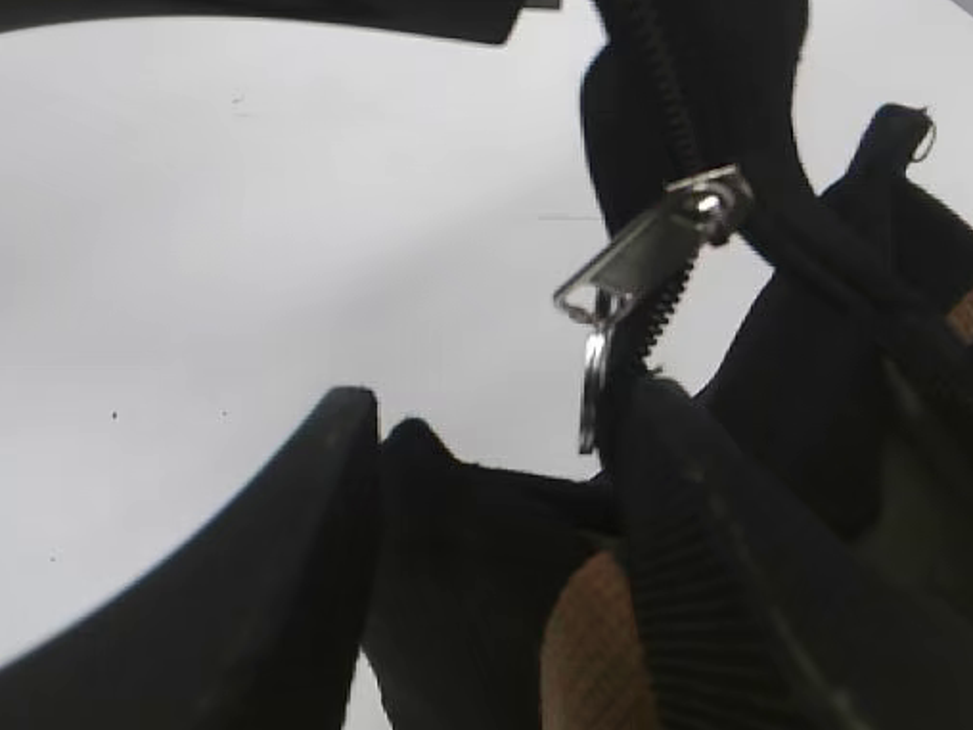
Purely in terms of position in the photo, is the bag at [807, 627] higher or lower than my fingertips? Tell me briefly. In the photo, the bag at [807, 627] appears lower than the fingertips.
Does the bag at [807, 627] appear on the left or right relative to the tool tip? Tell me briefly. Right!
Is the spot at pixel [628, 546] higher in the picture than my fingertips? No
